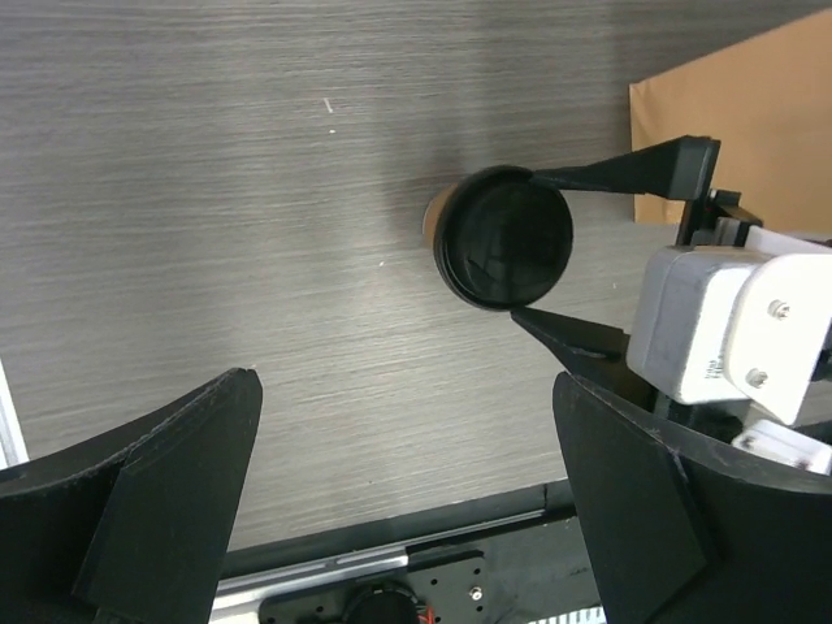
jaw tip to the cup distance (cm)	17.3
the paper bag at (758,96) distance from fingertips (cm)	28.8
